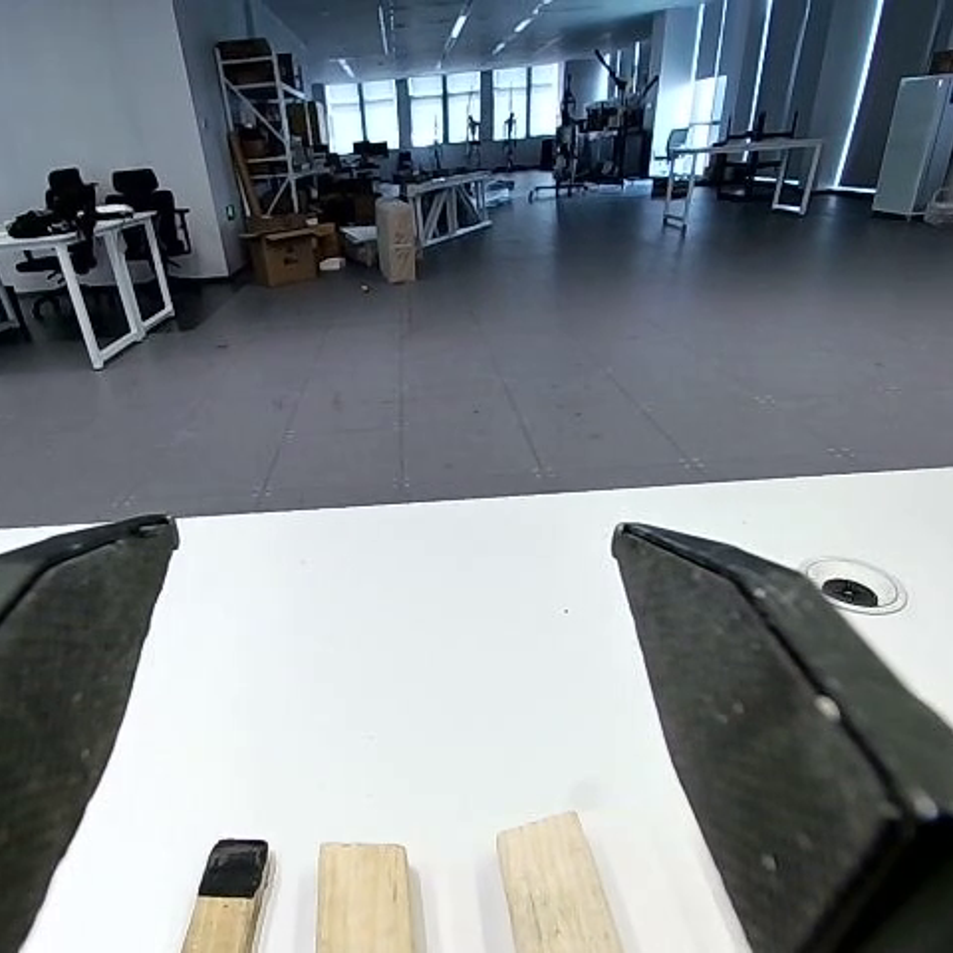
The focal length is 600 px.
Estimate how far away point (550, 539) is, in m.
0.45
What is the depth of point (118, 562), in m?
0.08
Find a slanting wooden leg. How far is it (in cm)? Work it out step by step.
Pixel: (556, 902)
Edges: (509, 908), (598, 880)
Size in pixels = sqrt((598 - 509)**2 + (908 - 880)**2) = 93 px
Actual size ~ 3.6 cm
Depth = focal length * actual size / size in pixels = 600 * 3.6 / 93 = 23.2 cm
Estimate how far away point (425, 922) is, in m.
0.24
